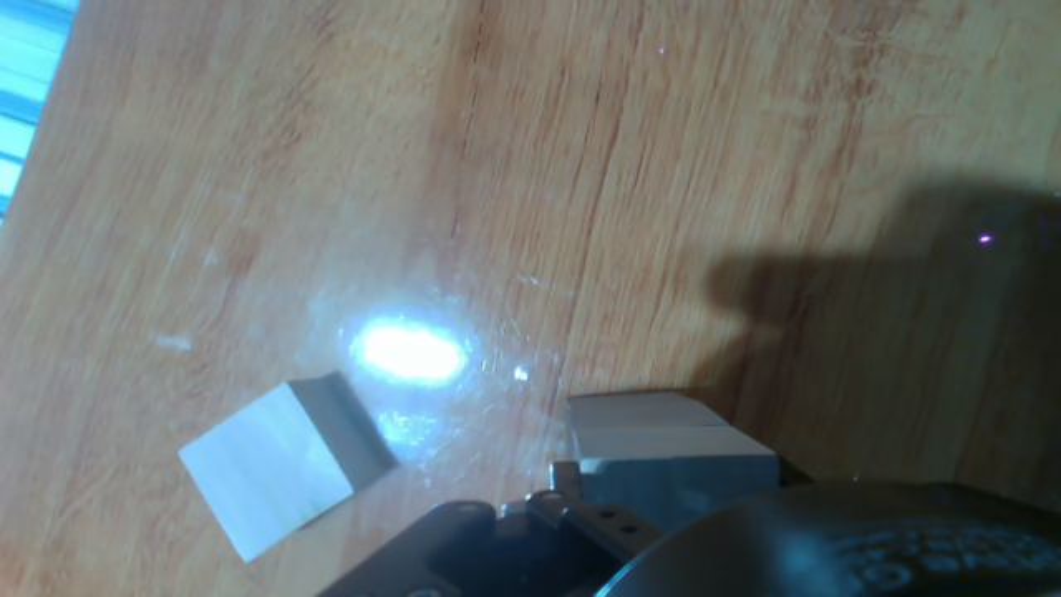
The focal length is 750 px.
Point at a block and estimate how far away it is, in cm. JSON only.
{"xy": [289, 456], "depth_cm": 28.7}
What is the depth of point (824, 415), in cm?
33.6
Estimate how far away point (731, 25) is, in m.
0.341
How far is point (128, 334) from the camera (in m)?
0.337
